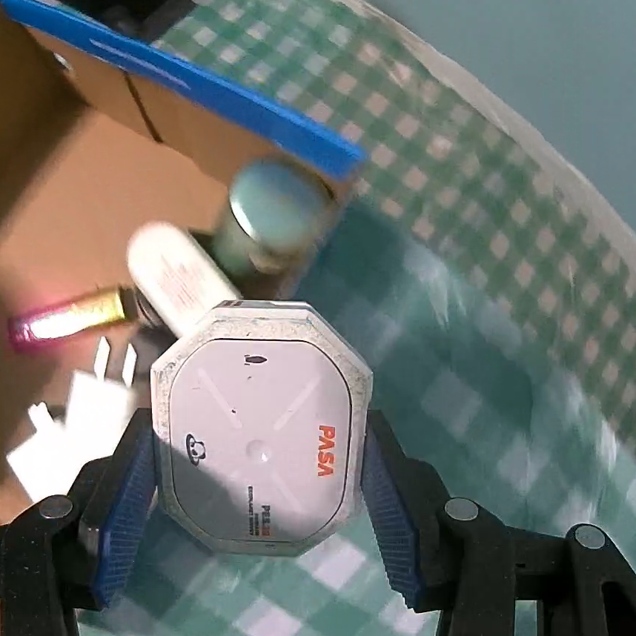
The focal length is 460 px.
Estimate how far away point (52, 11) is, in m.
0.18
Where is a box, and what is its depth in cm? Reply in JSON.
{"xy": [7, 182], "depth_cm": 28.1}
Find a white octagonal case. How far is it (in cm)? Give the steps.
Position in the image: (262, 400)
Edge pixels: (154, 424), (365, 431)
Apparent span = sqrt((365 - 154)^2 + (431 - 424)^2) = 211 px
Physical span ≈ 5.2 cm
Depth = focal length * physical span / apparent span = 460 * 5.2 / 211 = 11.3 cm
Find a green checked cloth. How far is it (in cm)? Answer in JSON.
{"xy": [447, 176], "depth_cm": 62.0}
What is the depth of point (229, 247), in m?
0.20
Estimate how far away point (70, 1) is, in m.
0.71
